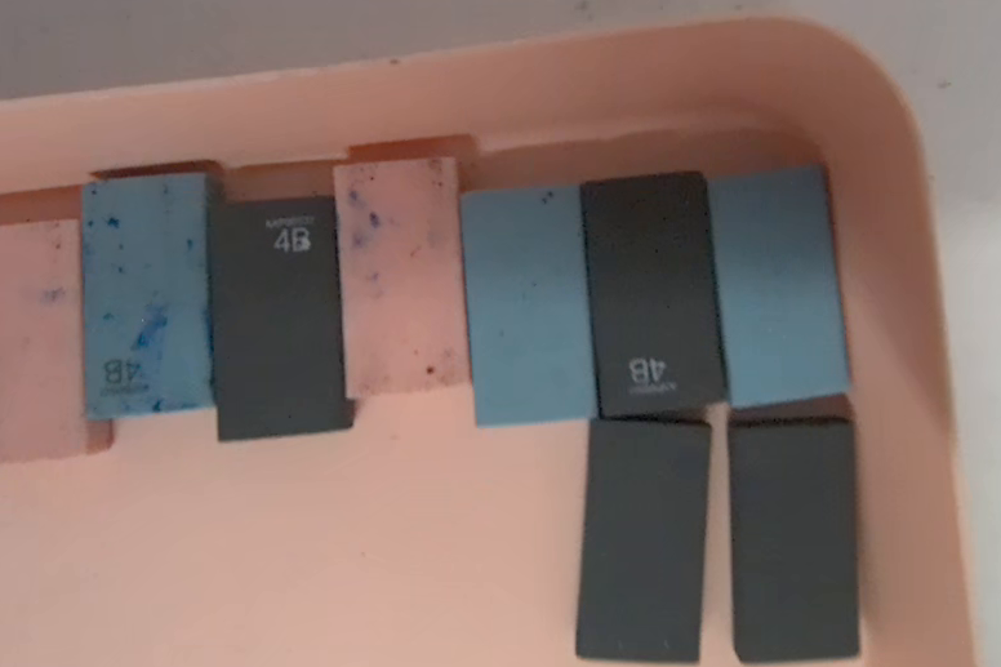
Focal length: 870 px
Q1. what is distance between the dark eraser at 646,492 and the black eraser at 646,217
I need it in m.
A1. About 0.051 m apart.

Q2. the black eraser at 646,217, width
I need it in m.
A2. About 0.025 m.

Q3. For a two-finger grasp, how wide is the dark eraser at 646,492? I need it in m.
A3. Roughly 0.024 m.

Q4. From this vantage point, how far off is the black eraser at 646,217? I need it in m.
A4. That's 0.174 m.

